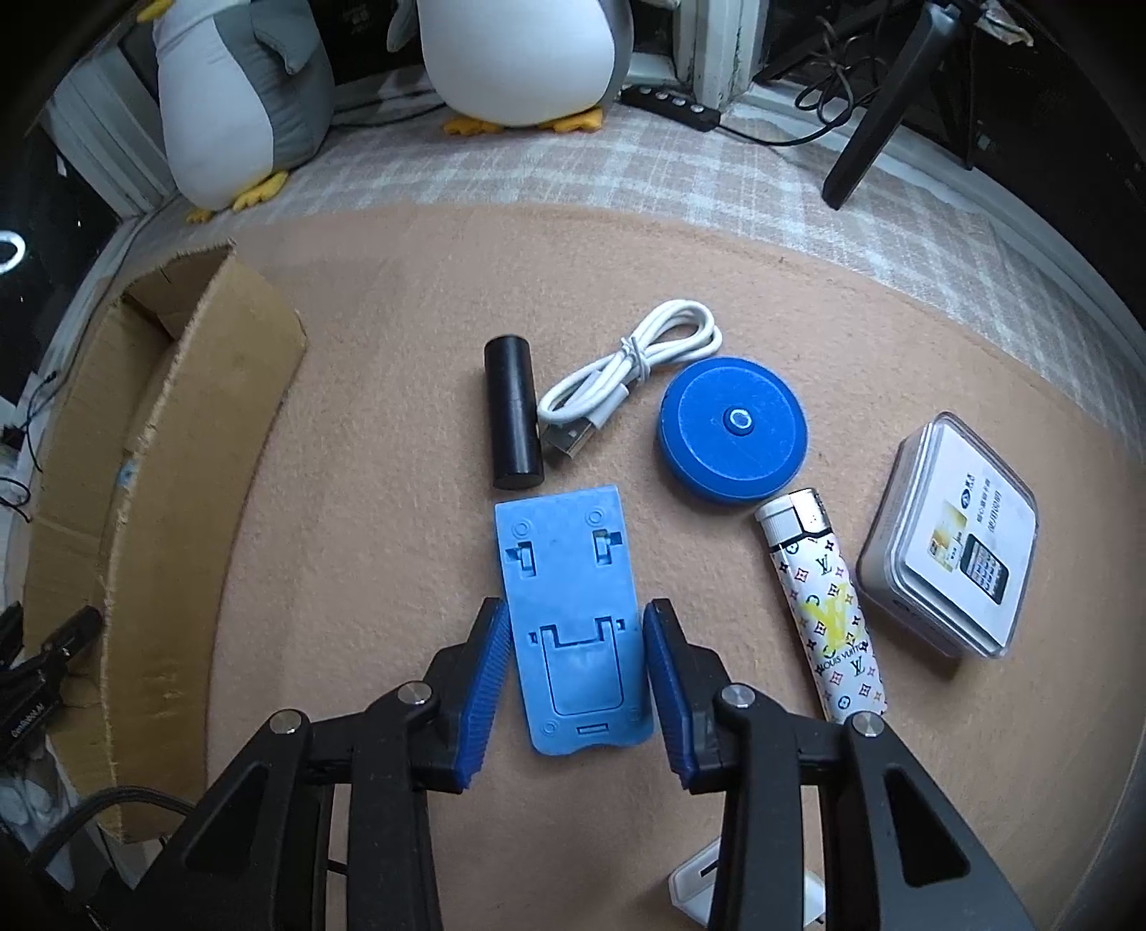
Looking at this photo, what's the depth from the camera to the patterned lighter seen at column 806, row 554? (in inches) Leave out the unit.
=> 4.9
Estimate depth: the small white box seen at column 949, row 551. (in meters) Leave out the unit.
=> 0.105
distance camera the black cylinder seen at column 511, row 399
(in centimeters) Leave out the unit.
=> 14.1
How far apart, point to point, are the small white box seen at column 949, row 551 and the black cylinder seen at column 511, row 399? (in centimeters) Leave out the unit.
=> 15.5
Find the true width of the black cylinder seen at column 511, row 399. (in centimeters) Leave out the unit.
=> 1.6
